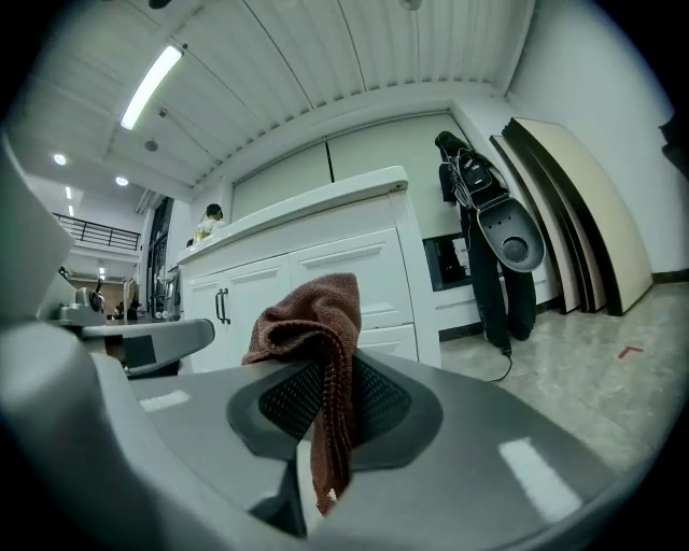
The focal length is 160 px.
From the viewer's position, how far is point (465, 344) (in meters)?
1.059

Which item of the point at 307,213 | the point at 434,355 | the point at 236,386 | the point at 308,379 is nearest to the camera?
the point at 236,386

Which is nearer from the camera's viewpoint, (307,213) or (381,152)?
(307,213)

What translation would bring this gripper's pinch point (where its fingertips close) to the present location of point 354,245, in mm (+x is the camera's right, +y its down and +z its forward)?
(32, -114, 284)

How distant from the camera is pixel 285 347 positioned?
0.275 feet

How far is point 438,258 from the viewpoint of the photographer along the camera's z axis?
4.637ft

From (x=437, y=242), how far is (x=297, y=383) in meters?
1.672

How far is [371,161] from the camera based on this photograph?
5.396 feet

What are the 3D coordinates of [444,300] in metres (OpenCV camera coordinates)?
(0.866, 0.260, 1.270)

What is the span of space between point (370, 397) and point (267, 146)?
9.317 ft

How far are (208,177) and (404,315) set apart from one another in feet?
12.589

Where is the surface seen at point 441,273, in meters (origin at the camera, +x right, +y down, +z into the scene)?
(0.916, 0.028, 1.391)

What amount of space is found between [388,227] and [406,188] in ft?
0.370

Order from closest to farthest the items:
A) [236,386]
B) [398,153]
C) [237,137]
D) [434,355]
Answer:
[236,386] < [434,355] < [398,153] < [237,137]

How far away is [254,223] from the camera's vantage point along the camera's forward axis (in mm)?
443

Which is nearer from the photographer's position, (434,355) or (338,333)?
(338,333)

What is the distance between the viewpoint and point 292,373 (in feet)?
0.227

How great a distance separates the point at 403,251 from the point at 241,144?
310.5cm

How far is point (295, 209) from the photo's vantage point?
40.7 centimetres

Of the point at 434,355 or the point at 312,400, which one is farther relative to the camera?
the point at 434,355

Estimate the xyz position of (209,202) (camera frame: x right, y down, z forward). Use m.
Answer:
(-2.368, -1.196, 2.250)

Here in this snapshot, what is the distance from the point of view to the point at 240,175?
7.411 ft

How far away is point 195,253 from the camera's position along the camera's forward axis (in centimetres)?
53.9

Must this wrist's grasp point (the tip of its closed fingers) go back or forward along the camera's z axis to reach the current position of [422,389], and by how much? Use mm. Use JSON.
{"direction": "back", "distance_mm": 53}

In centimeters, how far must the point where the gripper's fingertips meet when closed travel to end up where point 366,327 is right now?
28.2

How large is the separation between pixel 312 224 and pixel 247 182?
8.890 ft

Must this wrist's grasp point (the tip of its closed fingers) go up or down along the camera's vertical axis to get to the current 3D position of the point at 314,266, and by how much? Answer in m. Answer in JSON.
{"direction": "up", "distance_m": 0.065}
